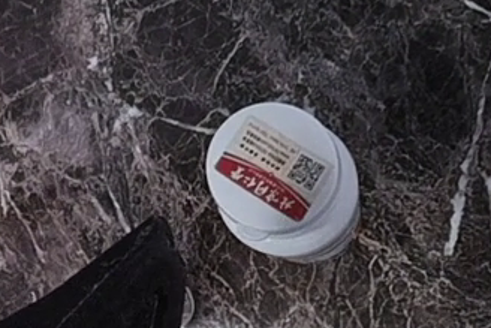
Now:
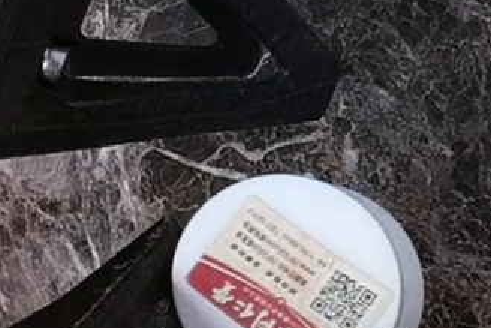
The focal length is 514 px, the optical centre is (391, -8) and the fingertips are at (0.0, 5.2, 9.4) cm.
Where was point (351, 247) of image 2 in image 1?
[309, 141]
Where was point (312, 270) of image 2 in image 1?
[287, 155]
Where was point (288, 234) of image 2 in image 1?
[272, 136]
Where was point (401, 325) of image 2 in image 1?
[341, 193]
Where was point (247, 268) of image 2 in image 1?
[250, 158]
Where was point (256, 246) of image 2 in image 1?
[255, 144]
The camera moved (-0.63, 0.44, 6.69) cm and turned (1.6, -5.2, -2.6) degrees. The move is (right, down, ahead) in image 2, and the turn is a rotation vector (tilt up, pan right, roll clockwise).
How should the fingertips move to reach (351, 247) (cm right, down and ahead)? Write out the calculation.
Same point in image 1: (309, 141)
Lens distortion: too large to triangulate
Depth by eye: about 7.8 cm
Right of the camera: about -0.7 cm
Down from the camera: about 4.2 cm
Offset = (right, down, depth) - fingertips = (-0.7, 4.2, 7.8) - (0.0, 5.2, 9.4) = (-0.7, -1.0, -1.6) cm
If I closed now, would that point be between the fingertips? maybe
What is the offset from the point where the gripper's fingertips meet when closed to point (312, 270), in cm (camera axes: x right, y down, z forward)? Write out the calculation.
Same point in image 1: (287, 155)
Lens distortion: too large to triangulate
Depth by eye: about 7.5 cm
Right of the camera: about -1.3 cm
Down from the camera: about 4.6 cm
Offset = (right, down, depth) - fingertips = (-1.3, 4.6, 7.5) - (0.0, 5.2, 9.4) = (-1.3, -0.6, -1.9) cm
If I closed now, would that point be between the fingertips? maybe
